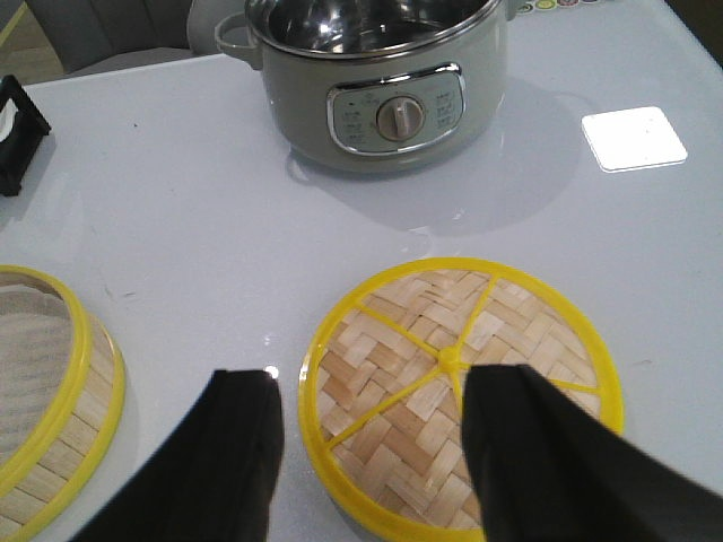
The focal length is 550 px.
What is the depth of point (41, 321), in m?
0.468
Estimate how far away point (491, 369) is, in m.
0.108
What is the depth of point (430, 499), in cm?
34.4
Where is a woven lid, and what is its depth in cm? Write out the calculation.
Pixel: (395, 349)
Edge pixels: (327, 487), (563, 299)
Apparent span = sqrt((563 - 327)^2 + (487 - 299)^2) = 302 px
Actual span: about 22.0 cm
Distance = focal length * actual span / apparent span = 550 * 22.0 / 302 = 40.1 cm
